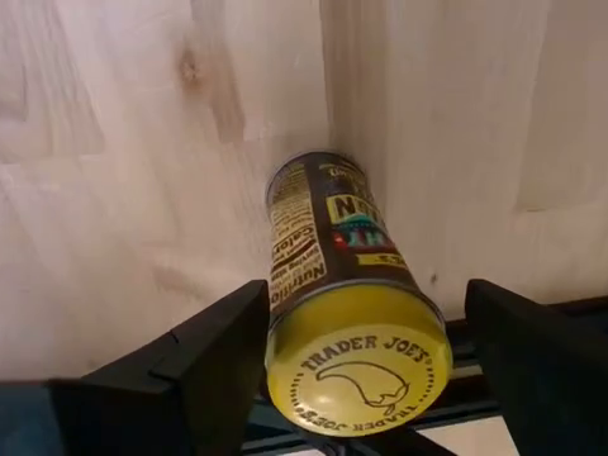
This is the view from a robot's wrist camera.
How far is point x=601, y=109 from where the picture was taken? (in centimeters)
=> Around 18.4 centimeters.
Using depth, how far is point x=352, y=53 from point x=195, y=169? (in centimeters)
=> Around 8.2 centimeters.
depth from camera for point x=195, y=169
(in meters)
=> Around 0.181 meters.
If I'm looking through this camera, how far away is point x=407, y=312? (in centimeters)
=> Around 9.6 centimeters.
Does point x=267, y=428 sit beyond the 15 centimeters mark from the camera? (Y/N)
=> Y.
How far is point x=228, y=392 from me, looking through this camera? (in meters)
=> Around 0.077 meters.
